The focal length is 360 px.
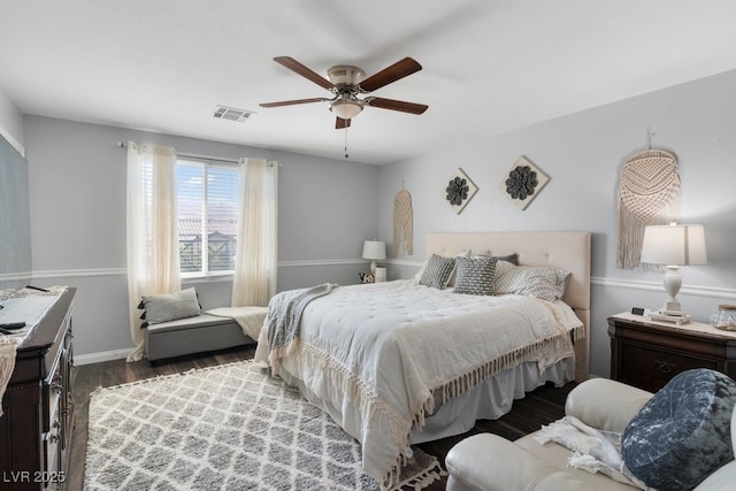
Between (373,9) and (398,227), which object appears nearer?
(373,9)

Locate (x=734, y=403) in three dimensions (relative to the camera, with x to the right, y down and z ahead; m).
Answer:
(1.09, 0.47, 1.07)

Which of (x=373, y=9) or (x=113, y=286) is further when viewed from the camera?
(x=113, y=286)

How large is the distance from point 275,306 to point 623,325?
2804mm

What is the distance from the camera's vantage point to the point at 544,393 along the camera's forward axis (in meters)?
3.04

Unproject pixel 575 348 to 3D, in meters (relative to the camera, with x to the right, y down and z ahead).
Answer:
(1.91, 0.95, 3.29)

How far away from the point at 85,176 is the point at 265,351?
2.64 metres

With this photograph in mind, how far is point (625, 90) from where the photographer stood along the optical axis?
289 centimetres

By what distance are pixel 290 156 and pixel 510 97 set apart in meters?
3.07

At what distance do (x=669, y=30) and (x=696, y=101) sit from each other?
39.3 inches

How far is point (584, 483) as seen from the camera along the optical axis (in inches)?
39.6

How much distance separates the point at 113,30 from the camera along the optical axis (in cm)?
206

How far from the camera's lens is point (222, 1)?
71.4 inches

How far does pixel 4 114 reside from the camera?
9.32ft

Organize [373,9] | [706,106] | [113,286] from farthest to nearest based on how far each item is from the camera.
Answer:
1. [113,286]
2. [706,106]
3. [373,9]

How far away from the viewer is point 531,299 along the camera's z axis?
3.07 metres

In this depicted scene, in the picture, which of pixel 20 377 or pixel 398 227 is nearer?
pixel 20 377

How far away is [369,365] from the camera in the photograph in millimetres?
2090

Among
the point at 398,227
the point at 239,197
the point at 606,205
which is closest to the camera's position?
the point at 606,205

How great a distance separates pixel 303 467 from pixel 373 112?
2.91m

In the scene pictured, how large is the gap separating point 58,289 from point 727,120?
4869 mm

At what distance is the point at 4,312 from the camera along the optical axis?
1700 mm

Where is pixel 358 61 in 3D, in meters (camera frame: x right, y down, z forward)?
(-0.07, -1.24, 2.42)
